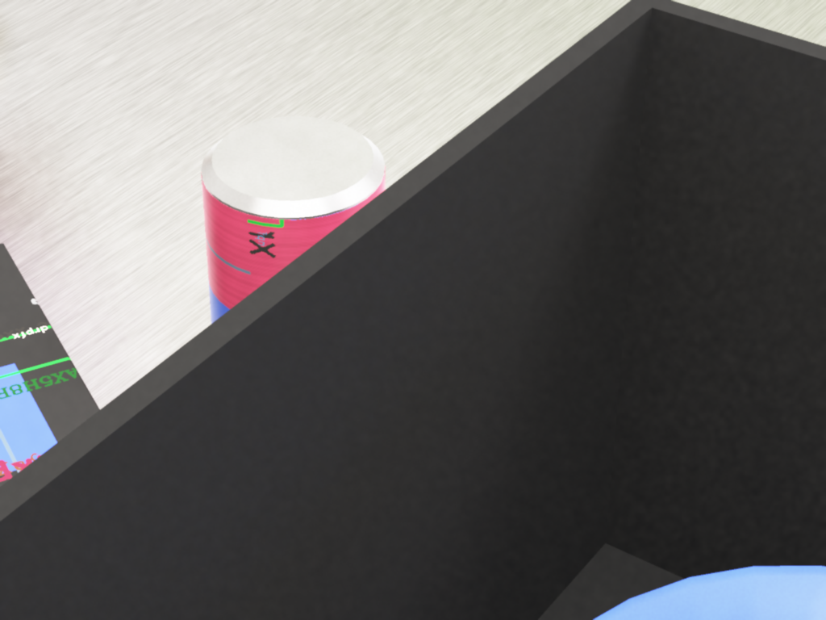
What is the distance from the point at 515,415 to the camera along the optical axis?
604 millimetres

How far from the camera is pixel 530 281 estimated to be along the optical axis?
0.579 metres

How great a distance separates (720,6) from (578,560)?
45.8cm

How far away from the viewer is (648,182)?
61.8 cm

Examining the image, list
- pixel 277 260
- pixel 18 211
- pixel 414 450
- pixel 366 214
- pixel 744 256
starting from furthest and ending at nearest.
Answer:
pixel 18 211 → pixel 277 260 → pixel 744 256 → pixel 414 450 → pixel 366 214

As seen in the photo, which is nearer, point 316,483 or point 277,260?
point 316,483

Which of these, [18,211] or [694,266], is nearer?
[694,266]

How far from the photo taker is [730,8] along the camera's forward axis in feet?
3.474

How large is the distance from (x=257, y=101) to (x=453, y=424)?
43.9 cm

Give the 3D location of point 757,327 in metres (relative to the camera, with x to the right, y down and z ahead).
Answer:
(0.110, 0.006, 0.622)

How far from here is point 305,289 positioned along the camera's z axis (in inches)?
18.53

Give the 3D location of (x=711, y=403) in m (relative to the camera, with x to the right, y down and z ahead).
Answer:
(0.099, 0.031, 0.649)

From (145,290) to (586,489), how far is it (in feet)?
0.827

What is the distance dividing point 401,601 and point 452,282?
105 millimetres

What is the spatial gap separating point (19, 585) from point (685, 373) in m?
0.295

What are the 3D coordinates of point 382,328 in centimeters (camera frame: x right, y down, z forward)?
(-0.8, 0.5, 51.1)

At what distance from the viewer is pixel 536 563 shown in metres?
0.661

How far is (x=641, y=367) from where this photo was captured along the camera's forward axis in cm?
65.9

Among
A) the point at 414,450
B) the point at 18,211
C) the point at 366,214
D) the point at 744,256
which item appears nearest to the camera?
the point at 366,214

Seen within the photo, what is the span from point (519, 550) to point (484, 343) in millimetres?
105

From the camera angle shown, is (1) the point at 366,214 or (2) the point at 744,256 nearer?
(1) the point at 366,214

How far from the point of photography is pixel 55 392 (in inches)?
27.63

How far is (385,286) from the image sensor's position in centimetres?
50.4
